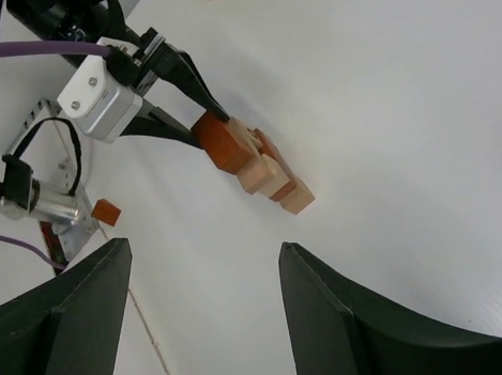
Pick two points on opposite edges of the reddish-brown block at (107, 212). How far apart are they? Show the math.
Real size ~ 4.1 cm
Edges: (94, 206), (118, 217)
Size in pixels = sqrt((118 - 94)**2 + (217 - 206)**2) = 26 px
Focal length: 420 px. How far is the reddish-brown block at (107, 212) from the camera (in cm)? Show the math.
Distance = focal length * real size / size in pixels = 420 * 4.1 / 26 = 66.2 cm
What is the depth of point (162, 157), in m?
0.654
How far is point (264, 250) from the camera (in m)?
0.494
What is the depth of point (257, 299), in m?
0.481
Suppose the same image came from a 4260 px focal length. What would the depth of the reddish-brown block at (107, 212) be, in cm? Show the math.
Distance = focal length * real size / size in pixels = 4260 * 4.1 / 26 = 671.8 cm
